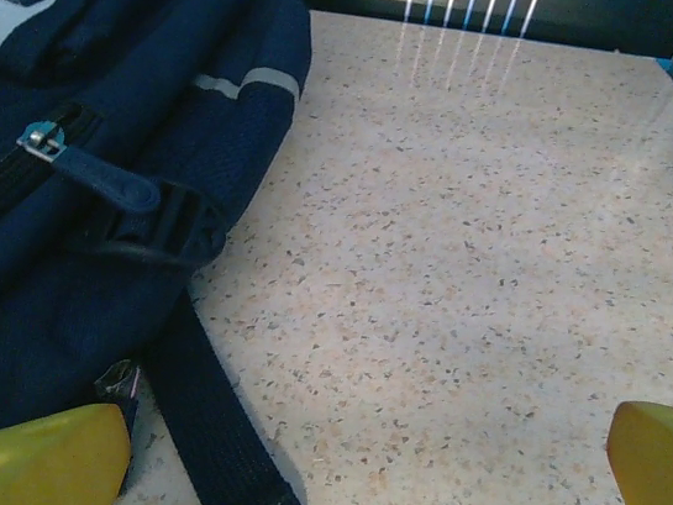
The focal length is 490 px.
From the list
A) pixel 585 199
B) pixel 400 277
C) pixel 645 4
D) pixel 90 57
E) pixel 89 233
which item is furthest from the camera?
pixel 645 4

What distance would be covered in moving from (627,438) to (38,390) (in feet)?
0.444

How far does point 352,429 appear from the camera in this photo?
170mm

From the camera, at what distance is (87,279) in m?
0.147

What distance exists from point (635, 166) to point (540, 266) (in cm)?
13.0

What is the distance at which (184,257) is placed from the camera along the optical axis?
0.153 meters

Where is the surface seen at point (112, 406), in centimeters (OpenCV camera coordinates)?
(-4.2, 2.9, 9.3)

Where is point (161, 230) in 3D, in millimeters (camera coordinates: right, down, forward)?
(-54, -7, 152)

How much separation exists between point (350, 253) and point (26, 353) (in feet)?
0.437

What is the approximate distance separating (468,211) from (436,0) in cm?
26.7

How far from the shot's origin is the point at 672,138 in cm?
32.7

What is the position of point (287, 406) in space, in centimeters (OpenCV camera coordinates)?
(-1.8, 5.5, 17.4)

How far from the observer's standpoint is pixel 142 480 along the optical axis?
6.05 inches

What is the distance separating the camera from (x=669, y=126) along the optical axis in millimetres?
339

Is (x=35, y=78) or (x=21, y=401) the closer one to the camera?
(x=21, y=401)

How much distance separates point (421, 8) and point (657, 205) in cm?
27.3

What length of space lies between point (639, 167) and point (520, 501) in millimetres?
238

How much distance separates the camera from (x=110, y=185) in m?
0.146

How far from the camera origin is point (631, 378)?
194 mm

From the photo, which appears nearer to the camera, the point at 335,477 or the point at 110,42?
the point at 335,477

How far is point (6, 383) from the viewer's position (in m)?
0.122

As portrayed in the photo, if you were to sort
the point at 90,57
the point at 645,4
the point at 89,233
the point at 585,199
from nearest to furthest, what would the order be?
the point at 89,233
the point at 90,57
the point at 585,199
the point at 645,4

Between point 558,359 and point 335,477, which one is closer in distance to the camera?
point 335,477
